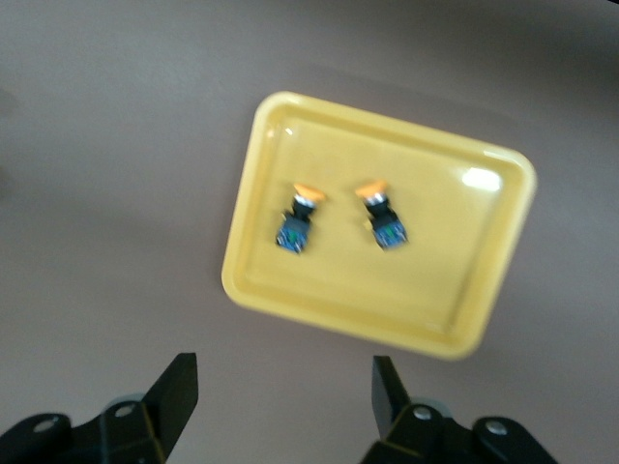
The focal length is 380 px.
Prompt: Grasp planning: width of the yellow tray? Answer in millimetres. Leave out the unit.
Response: 338

